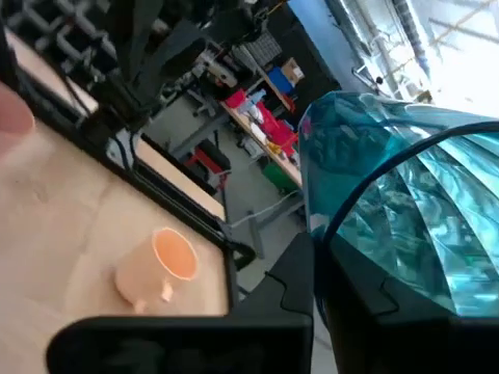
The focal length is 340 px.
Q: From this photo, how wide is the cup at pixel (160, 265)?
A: Approximately 7.9 cm.
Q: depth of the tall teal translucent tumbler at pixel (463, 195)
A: Depth: 15.0 cm.
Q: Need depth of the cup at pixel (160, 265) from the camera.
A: Somewhere near 43.4 cm.
